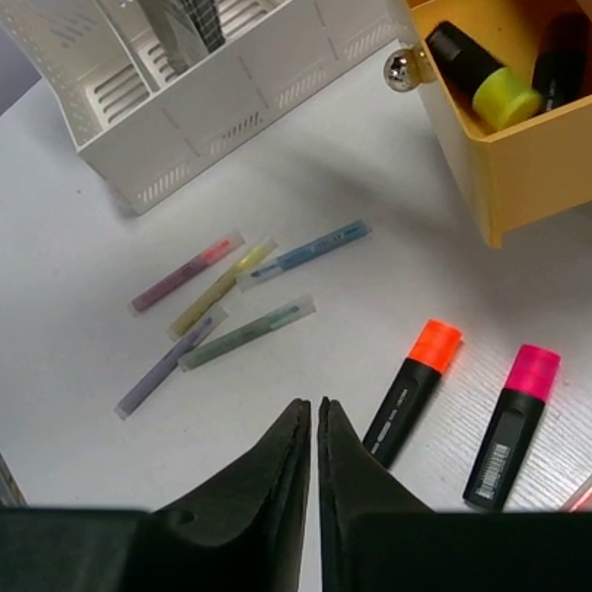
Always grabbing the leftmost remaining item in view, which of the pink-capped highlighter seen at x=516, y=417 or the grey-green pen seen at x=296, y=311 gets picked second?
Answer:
the pink-capped highlighter
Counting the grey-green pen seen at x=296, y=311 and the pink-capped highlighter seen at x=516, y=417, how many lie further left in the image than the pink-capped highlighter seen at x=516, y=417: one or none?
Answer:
one
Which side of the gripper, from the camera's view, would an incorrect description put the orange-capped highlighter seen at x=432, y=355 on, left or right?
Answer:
left
